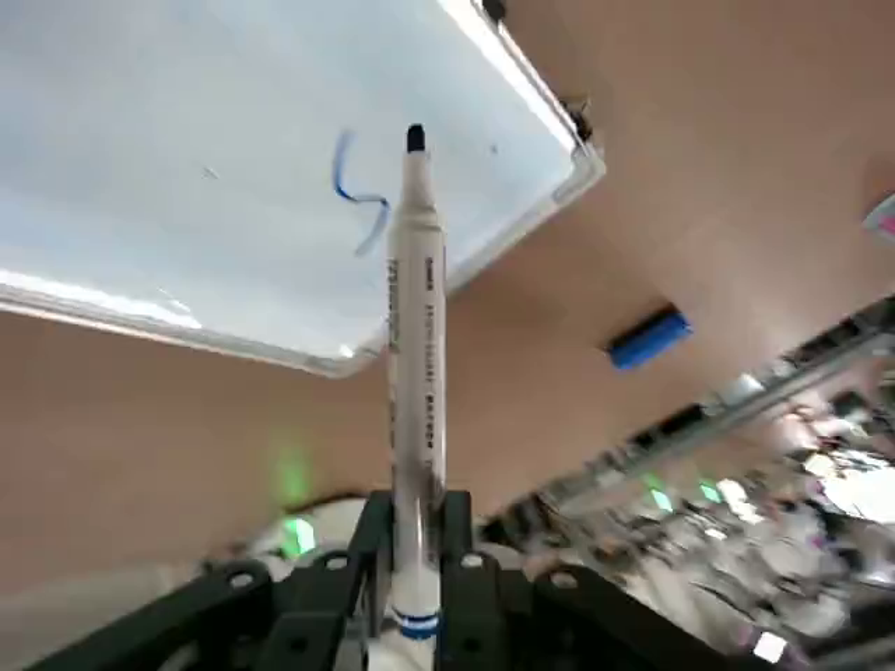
Q1. Width of the marker greater than 0.03 meters?
A1. Nope

